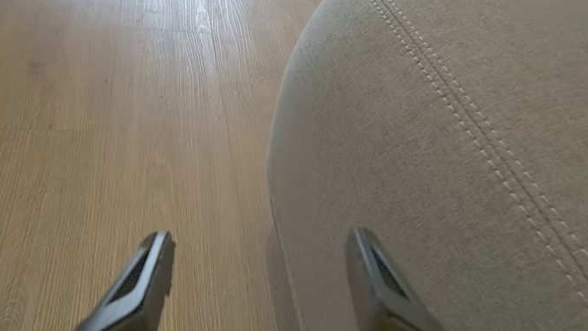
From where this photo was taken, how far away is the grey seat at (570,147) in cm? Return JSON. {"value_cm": 19.3}
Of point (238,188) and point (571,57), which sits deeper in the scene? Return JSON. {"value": "point (238,188)"}
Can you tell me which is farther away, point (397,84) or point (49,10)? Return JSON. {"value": "point (49,10)"}
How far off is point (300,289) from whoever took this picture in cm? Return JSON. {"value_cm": 35.6}
